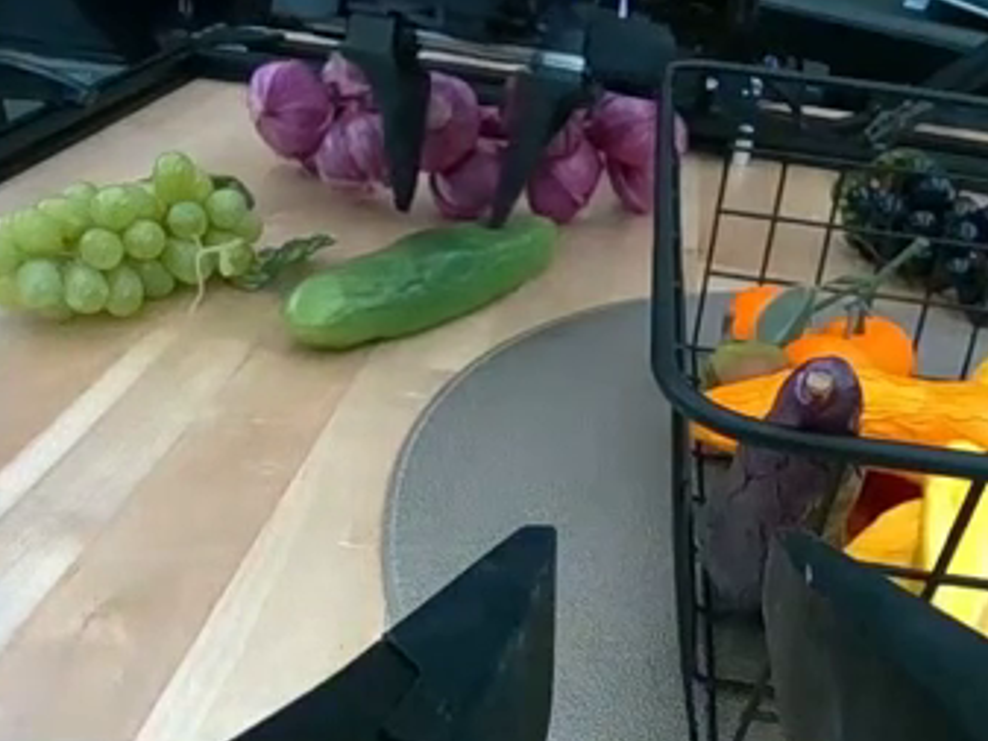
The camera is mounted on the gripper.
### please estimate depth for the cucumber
44.0 cm

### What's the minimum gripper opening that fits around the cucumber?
4.3 cm

